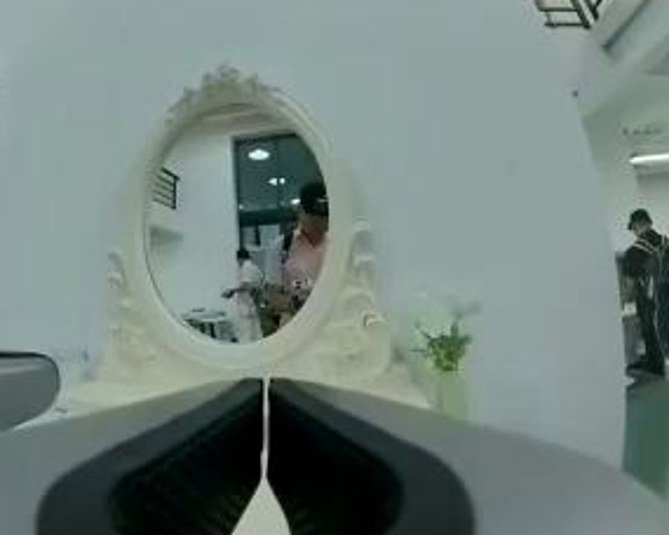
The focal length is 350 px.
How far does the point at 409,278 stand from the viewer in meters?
0.783

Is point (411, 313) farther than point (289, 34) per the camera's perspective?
No

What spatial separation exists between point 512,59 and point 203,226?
0.920m

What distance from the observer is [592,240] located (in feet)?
2.632

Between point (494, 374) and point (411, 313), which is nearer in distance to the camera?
point (411, 313)

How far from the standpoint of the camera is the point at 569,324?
789 millimetres

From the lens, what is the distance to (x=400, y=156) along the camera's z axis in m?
0.798

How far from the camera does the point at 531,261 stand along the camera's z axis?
31.20 inches

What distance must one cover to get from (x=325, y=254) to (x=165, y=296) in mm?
396

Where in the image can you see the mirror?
(259, 226)

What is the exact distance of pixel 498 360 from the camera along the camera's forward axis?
777 mm

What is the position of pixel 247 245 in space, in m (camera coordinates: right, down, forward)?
(-0.198, -0.048, 0.799)

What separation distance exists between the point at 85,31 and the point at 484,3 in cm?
128.8

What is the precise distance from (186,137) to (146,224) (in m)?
0.248

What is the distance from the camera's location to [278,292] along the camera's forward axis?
0.786 m

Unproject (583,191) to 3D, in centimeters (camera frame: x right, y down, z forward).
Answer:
(62.4, -16.3, 80.8)

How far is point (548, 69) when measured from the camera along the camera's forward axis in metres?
0.825
